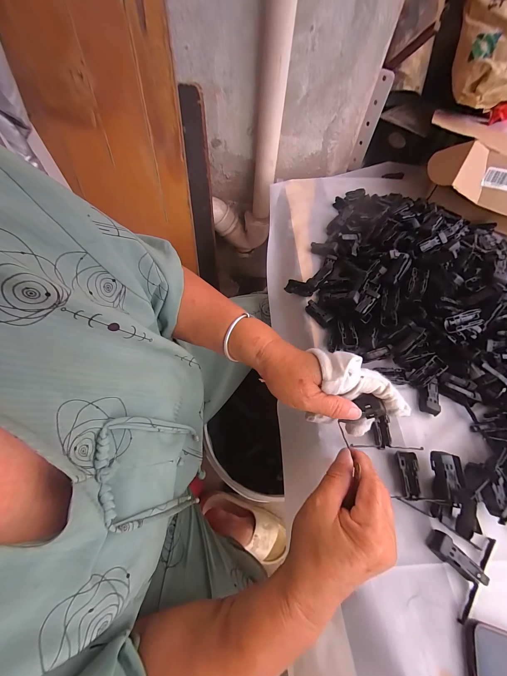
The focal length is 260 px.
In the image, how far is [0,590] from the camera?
144 mm

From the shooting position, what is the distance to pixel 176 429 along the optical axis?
10.92 inches

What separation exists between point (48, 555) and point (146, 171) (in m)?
0.678

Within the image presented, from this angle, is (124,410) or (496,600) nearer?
(124,410)

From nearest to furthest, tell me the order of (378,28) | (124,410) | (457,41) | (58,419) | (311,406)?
(58,419), (124,410), (311,406), (378,28), (457,41)

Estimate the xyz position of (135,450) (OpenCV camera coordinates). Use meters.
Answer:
(-0.102, 0.097, 0.225)

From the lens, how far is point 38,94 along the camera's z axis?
19.46 inches

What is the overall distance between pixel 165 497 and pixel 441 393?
364 millimetres

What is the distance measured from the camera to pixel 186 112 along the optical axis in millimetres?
541

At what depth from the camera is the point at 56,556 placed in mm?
171

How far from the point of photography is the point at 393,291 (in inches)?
14.72

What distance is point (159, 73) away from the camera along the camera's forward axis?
46.9 centimetres

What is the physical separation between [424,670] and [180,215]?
808 millimetres

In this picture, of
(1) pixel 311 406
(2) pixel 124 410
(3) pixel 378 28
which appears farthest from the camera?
(3) pixel 378 28

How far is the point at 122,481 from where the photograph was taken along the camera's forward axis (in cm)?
21.5

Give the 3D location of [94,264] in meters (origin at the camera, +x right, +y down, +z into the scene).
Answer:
(-0.129, -0.059, 0.211)

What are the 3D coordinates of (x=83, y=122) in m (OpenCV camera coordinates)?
(-0.343, -0.436, 0.527)

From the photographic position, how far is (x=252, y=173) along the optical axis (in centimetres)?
67.6

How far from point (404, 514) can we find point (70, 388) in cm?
34.7

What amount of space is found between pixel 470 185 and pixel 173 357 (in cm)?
58.5

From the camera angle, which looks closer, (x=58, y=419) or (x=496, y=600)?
(x=58, y=419)

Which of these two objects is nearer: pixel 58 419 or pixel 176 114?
pixel 58 419

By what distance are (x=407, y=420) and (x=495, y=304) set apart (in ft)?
0.622
